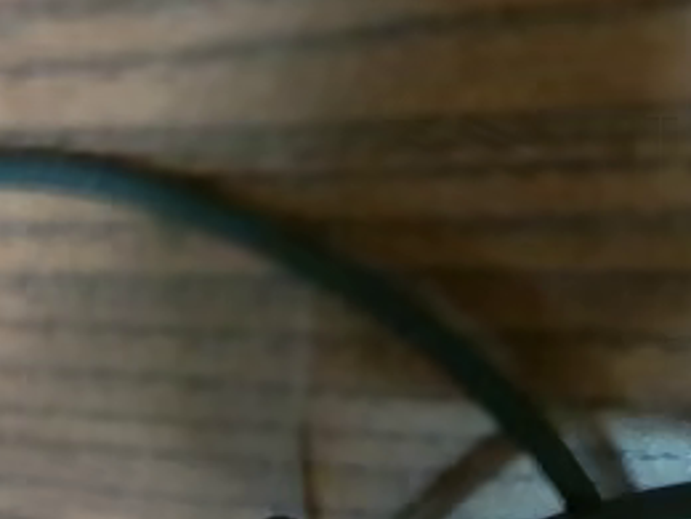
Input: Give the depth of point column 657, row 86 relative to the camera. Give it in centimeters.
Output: about 7.5 cm
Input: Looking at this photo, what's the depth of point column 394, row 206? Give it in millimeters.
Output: about 87 mm
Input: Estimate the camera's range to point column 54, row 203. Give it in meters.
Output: about 0.100 m
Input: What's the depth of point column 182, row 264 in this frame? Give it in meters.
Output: about 0.097 m
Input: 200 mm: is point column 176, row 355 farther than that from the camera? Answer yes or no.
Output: no
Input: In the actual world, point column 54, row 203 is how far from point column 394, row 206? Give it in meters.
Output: about 0.037 m
